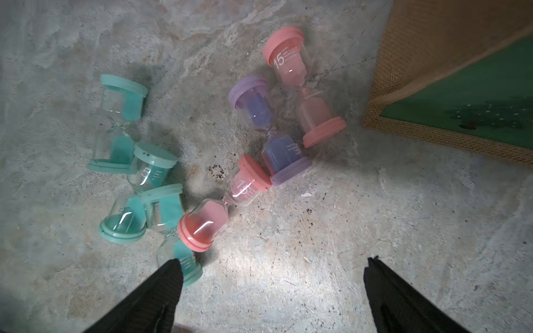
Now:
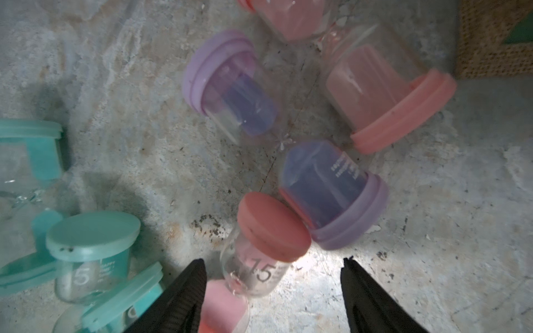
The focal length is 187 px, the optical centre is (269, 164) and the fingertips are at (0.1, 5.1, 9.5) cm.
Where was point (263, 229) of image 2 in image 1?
[249, 166]
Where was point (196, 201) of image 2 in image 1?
[214, 155]
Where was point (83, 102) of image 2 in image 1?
[164, 82]
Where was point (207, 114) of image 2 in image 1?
[236, 109]
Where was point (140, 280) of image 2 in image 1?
[171, 186]
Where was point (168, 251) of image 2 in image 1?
[188, 181]
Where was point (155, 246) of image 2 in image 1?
[180, 176]
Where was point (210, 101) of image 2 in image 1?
[239, 102]
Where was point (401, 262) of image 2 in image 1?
[318, 217]
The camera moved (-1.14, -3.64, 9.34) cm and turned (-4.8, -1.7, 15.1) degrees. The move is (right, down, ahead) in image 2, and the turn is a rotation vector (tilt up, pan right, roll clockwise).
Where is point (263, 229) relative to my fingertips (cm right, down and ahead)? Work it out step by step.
Match in image 1: (249, 166)
Lens distortion: small
Corrected for the turn = (249, 166) rotated by (4.8, 1.7, -15.1) degrees = (254, 155)
Disparity in y = 155 − 229 = -74 px
Pixels from centre = 155 − 164 = -9 px
Depth = (focal length × move down − pixels from centre × move ahead) ÷ disparity = (187 × (-3.64) − (-9) × 9.34) ÷ (-74) = (-680.68 − (-84.06)) ÷ (-74) = -596.62 ÷ (-74) = 8.1 cm
Right of the camera ≈ -0.3 cm
Down from the camera ≈ 2.6 cm
From the fingertips = (right, down, depth) − fingertips = (-0.3, 2.6, 8.1) − (0.1, 5.1, 9.5) = (-0.4, -2.5, -1.4) cm
Between the fingers? no
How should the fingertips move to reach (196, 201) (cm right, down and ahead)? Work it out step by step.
Match in image 1: (214, 155)
Lens distortion: small, but non-square pixels can throw off triangulation
Estimated depth ≈ 13.2 cm
Right of the camera ≈ -5.1 cm
Down from the camera ≈ 2.4 cm
From the fingertips = (right, down, depth) − fingertips = (-5.1, 2.4, 13.2) − (0.1, 5.1, 9.5) = (-5.2, -2.7, 3.7) cm
Between the fingers? no
